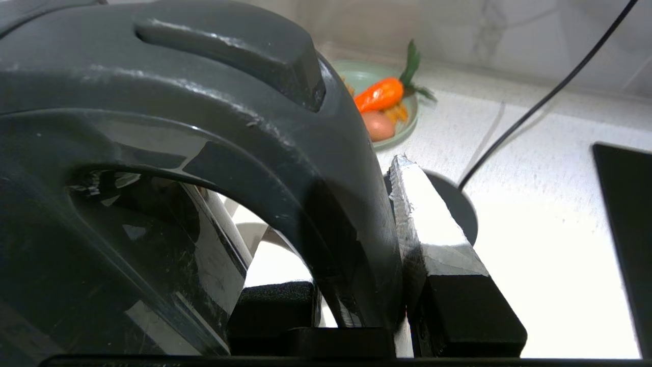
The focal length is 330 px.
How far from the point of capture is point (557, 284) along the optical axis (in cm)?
37.3

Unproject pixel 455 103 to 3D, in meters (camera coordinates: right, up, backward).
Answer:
(0.218, 0.144, -0.553)

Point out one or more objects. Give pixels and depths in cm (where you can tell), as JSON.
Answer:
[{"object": "green plate", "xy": [402, 128], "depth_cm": 49.8}, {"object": "carrot", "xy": [380, 95], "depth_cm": 49.7}, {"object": "electric kettle", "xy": [153, 153]}, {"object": "counter", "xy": [535, 244], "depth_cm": 40.2}, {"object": "black cord", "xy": [535, 107]}]

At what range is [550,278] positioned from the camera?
377mm

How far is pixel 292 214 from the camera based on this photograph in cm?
6.6

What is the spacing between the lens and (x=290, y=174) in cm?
6.3

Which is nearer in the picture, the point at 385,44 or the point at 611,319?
the point at 611,319

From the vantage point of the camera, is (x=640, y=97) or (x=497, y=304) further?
(x=640, y=97)

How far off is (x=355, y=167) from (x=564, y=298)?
1.351ft

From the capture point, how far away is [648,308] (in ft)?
1.167

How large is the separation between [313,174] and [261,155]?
1.0 centimetres

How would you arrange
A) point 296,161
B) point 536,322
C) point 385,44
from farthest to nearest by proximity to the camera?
point 385,44 > point 536,322 > point 296,161

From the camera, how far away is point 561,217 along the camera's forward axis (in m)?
0.424

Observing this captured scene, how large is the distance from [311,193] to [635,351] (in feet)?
1.455

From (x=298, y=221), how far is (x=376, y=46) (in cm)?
54.4

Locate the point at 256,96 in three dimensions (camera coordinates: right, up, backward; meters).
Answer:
(-0.013, 0.017, -0.061)

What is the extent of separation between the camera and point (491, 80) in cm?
55.5

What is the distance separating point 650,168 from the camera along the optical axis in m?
0.465
